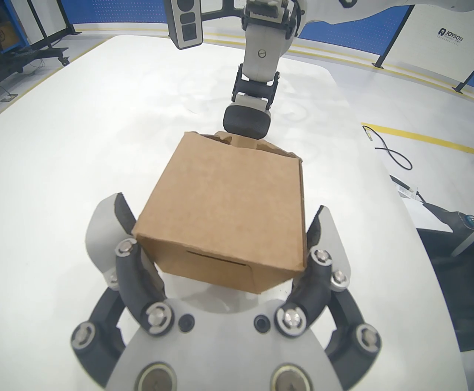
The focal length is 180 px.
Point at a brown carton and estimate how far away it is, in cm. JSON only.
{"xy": [223, 216], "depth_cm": 8.3}
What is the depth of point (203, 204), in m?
0.086
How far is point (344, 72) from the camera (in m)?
2.064
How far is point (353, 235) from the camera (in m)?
0.180
